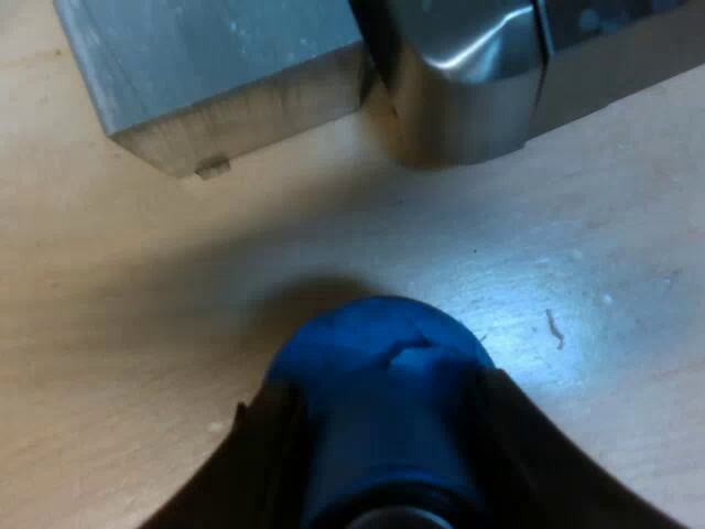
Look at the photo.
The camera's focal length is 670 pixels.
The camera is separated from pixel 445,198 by 0.174 m.
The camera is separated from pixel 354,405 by 0.104 m.
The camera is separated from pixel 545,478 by 0.081 m.
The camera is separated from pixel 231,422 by 0.171 m.
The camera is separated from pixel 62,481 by 0.169 m.
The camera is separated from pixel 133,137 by 0.127 m.
